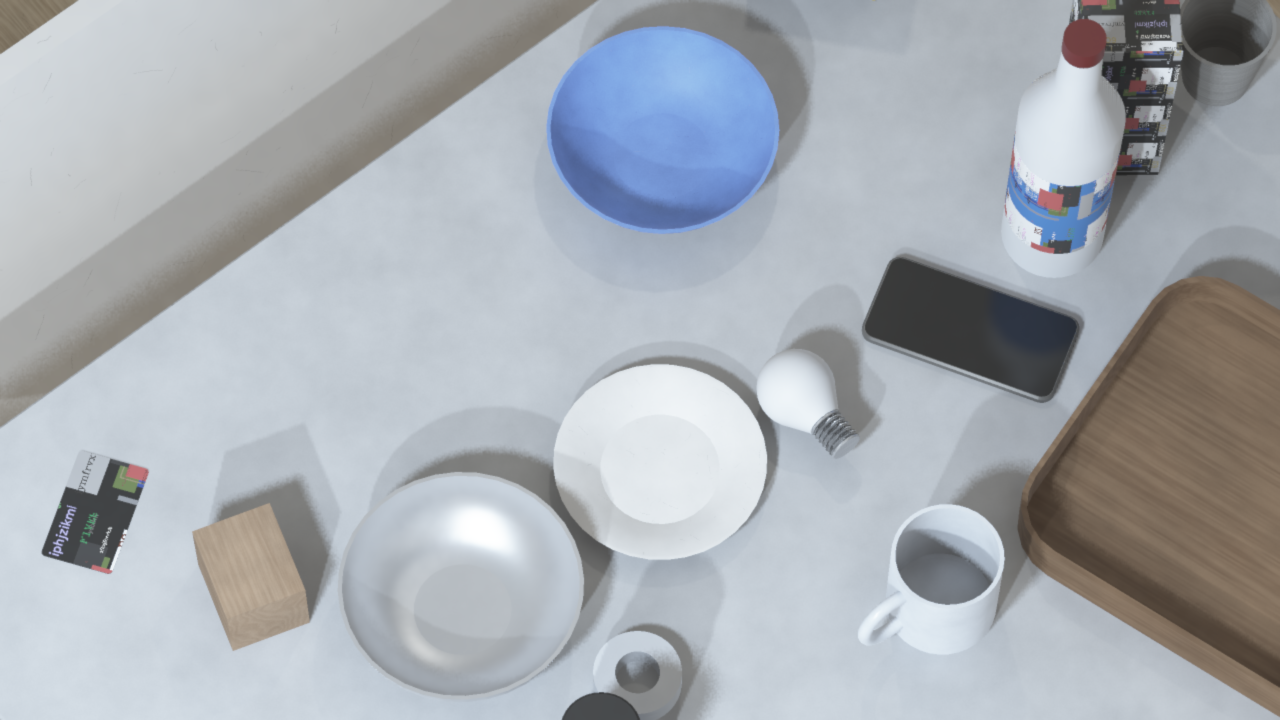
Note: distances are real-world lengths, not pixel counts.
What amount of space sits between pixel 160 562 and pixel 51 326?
347 millimetres

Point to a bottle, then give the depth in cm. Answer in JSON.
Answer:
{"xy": [1064, 160], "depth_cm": 373.0}

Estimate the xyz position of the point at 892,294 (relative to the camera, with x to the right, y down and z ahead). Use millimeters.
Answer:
(185, -48, 3884)

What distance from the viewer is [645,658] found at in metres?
3.763

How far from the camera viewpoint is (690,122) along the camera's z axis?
3948 millimetres

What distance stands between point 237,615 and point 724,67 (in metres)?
0.570

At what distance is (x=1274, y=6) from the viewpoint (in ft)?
16.319

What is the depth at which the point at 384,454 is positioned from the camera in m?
3.838

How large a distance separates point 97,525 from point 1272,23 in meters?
0.937

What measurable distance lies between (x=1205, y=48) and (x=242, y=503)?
2.637ft

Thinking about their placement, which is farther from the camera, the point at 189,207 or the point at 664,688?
the point at 189,207

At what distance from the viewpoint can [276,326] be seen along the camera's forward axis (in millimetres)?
3881

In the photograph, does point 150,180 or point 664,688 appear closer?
point 664,688

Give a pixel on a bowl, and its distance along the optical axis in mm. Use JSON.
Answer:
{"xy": [662, 129], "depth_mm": 3946}

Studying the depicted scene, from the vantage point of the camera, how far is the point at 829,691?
376.1cm

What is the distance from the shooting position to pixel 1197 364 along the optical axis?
12.687 ft

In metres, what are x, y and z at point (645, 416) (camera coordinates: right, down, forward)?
(0.004, 0.041, 3.847)

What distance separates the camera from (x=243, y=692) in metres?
3.759
